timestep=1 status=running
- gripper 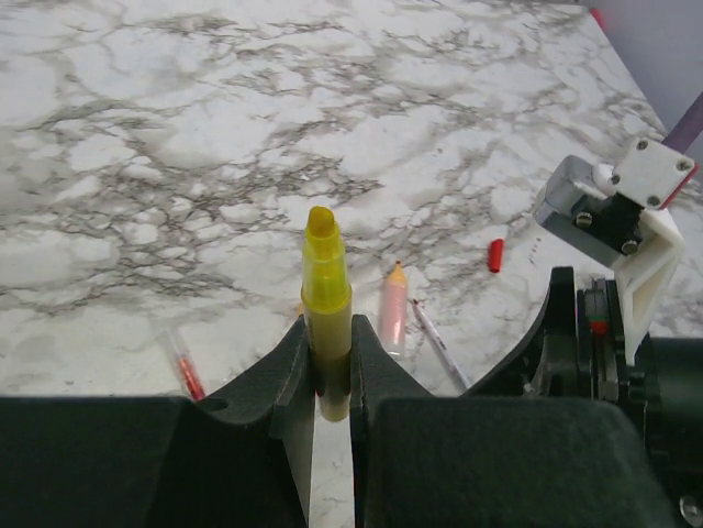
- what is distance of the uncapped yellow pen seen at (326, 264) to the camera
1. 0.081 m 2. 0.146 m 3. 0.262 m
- 1
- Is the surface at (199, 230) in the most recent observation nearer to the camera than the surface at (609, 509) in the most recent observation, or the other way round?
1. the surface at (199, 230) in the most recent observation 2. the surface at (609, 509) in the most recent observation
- 2
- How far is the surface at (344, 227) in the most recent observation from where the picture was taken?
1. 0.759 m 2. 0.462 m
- 2
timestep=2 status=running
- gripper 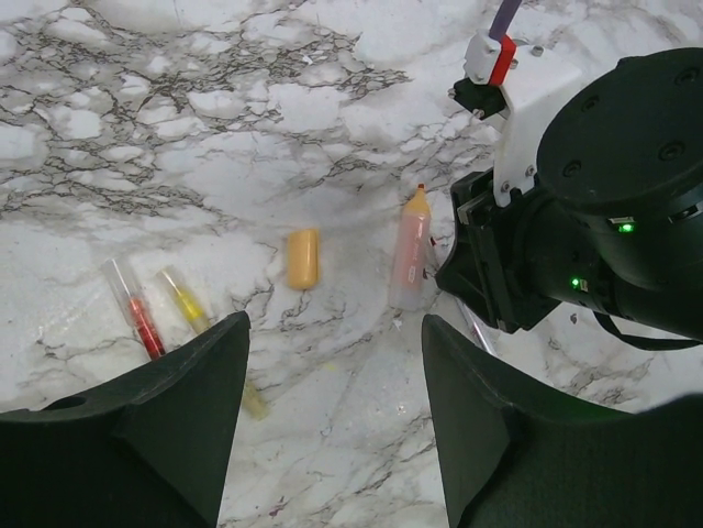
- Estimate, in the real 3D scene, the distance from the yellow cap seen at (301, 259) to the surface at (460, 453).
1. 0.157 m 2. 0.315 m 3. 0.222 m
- 3
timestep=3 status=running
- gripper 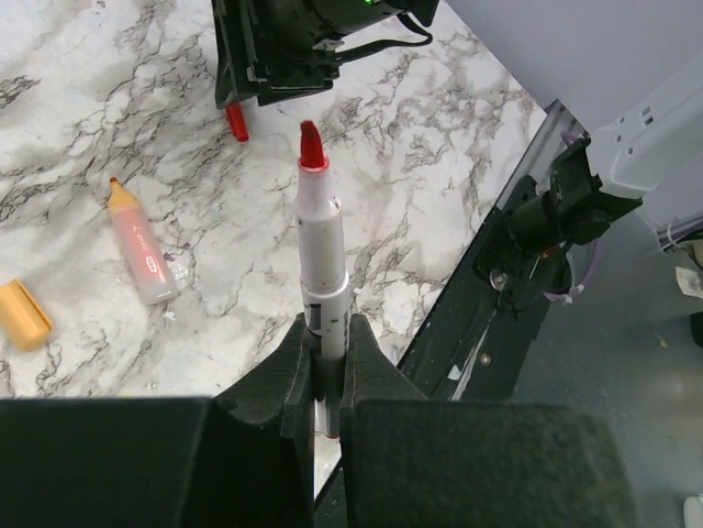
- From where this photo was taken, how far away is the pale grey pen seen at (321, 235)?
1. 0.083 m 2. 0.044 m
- 1
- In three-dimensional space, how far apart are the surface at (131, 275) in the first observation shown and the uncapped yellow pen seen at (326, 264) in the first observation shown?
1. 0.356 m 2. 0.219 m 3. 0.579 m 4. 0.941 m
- 1
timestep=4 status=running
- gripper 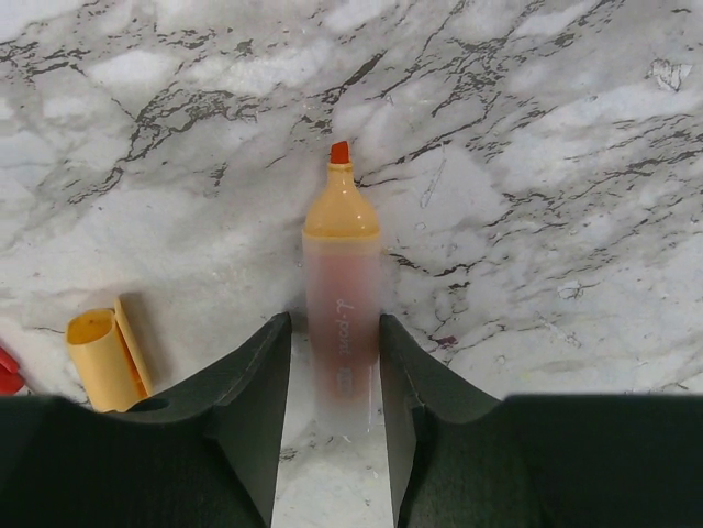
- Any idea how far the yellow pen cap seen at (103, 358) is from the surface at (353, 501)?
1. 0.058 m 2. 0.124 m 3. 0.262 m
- 2
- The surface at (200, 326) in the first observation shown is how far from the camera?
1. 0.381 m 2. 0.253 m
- 1
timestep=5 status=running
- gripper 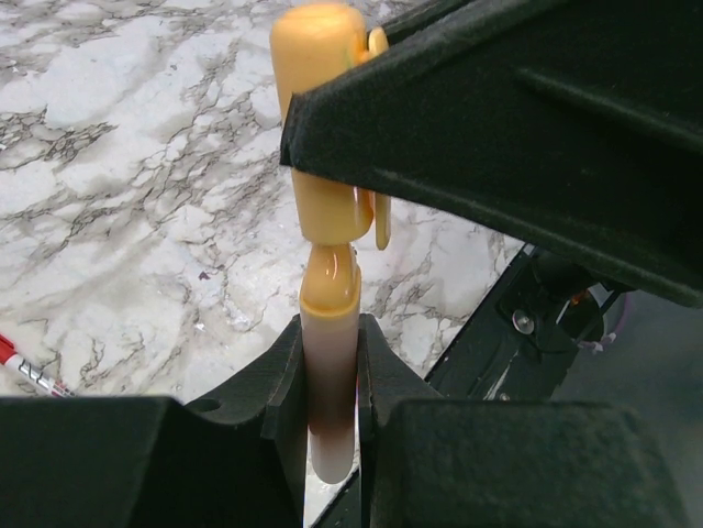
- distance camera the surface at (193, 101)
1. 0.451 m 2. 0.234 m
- 1
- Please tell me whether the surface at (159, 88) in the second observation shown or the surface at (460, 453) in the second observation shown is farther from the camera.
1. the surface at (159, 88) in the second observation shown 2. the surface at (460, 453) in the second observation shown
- 1
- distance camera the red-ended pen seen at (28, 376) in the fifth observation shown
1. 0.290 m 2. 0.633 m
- 1
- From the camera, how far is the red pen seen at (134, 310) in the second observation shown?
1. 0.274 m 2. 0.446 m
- 1
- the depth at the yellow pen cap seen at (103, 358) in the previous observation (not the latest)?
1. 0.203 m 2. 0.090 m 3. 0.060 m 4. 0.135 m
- 4
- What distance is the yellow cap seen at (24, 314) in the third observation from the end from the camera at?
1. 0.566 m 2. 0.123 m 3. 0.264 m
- 3
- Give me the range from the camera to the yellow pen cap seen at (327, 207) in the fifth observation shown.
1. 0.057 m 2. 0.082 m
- 2
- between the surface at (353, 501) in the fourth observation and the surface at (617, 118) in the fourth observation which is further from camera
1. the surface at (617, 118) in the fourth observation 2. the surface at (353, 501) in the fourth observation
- 2
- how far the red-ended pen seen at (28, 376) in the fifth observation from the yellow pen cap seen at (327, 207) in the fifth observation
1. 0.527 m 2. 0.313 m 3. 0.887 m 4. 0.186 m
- 2
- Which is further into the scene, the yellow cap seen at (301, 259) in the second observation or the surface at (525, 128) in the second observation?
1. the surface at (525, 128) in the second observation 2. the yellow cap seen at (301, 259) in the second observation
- 2
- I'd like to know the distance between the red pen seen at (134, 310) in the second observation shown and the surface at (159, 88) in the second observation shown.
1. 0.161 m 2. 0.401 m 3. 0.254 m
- 1
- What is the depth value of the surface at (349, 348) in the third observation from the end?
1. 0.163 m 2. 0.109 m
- 2
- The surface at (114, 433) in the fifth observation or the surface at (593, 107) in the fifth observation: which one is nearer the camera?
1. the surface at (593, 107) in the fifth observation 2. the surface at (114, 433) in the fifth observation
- 2
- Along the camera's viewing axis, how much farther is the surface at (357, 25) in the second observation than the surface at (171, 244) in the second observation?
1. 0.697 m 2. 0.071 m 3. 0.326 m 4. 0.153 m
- 2
